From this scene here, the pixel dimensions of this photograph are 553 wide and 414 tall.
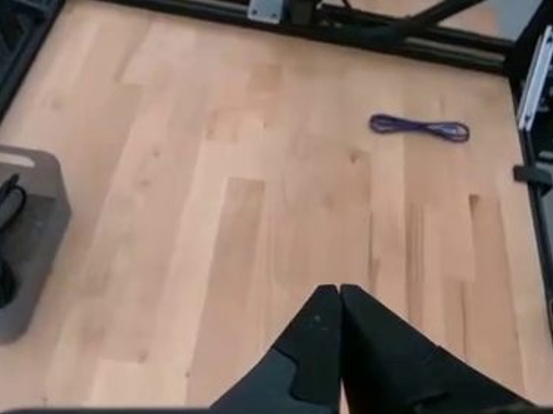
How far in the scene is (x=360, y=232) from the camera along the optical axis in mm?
606

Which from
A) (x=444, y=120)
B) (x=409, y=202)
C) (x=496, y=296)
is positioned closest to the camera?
(x=496, y=296)

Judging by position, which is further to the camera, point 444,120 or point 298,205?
point 444,120

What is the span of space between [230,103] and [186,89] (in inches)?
2.64

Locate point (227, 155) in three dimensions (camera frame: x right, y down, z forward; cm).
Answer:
(-6.4, -6.8, 64.2)

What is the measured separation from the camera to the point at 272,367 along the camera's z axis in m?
0.07

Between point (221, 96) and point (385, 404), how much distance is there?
2.166 feet

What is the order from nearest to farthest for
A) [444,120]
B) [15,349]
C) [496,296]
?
[15,349] → [496,296] → [444,120]

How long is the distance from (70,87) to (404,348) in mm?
695

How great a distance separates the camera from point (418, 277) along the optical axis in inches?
22.93

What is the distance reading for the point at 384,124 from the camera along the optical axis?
0.70 meters

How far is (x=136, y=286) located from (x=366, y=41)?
1.707 feet

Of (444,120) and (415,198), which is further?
(444,120)

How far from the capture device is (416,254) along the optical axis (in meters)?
0.60

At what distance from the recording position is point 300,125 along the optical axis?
26.88 inches

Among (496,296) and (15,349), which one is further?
(496,296)

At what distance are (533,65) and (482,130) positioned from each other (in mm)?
131

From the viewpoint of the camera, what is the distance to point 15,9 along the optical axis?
69.2 centimetres

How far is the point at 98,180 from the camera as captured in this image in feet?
1.97

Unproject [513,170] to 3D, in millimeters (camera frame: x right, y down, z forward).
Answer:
(350, -54, 690)

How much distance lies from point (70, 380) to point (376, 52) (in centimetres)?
64.0

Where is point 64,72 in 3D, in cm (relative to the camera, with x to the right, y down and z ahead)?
(-29.5, -18.7, 68.0)

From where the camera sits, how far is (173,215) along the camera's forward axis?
58.8 cm
